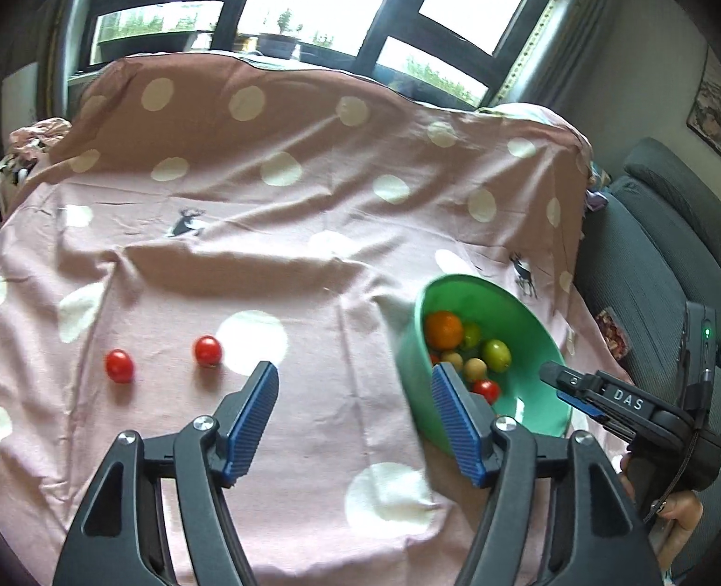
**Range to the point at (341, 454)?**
20.4 cm.

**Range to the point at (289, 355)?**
25.6 cm.

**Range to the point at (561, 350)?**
40.6 cm.

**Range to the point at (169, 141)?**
37.4 cm.

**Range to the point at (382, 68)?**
97.2 cm.

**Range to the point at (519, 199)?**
52.7 cm.

